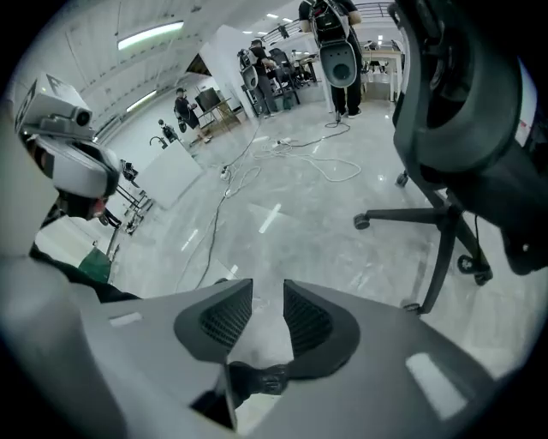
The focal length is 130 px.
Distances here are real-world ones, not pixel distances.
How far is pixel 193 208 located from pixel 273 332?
3.861 feet

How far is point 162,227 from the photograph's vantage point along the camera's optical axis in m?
1.22

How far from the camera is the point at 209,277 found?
2.048ft

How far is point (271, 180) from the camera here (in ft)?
3.02

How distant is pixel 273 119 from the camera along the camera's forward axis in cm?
209.0

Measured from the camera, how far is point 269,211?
75.0 cm

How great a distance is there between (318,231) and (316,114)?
191.3cm

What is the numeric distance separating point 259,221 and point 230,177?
70.1cm

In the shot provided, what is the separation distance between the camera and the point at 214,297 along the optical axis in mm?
68

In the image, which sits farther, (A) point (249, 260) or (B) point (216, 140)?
(B) point (216, 140)

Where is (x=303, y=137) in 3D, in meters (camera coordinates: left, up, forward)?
(-0.331, 0.805, 1.183)

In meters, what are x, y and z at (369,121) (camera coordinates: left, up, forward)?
(-1.053, 1.020, 0.999)

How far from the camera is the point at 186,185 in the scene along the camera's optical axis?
158.0 cm

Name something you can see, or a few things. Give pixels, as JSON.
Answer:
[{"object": "black wheeled office chair", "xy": [462, 116]}]

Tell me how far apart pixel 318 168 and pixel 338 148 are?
0.29 m

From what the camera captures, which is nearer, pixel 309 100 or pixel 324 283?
pixel 324 283

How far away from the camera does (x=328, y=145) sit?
94.6 cm

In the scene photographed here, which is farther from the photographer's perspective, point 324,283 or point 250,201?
point 250,201
